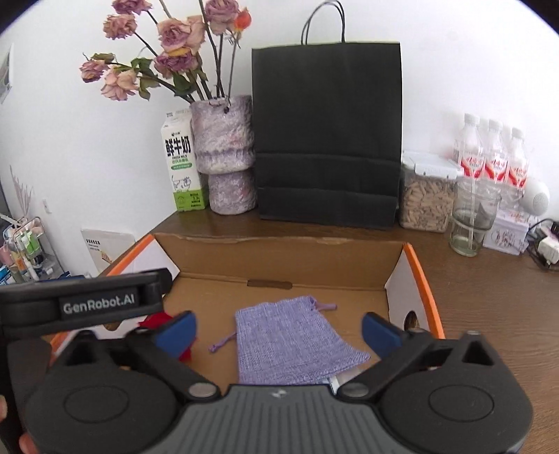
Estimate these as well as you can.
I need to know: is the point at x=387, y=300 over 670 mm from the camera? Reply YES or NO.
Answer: NO
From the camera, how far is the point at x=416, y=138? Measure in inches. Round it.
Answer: 17 in
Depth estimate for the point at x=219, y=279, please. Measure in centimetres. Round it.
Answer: 35 cm
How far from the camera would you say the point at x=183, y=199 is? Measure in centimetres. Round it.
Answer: 56 cm
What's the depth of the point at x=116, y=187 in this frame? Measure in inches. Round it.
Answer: 30 in
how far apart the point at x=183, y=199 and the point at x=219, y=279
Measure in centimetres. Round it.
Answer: 30 cm
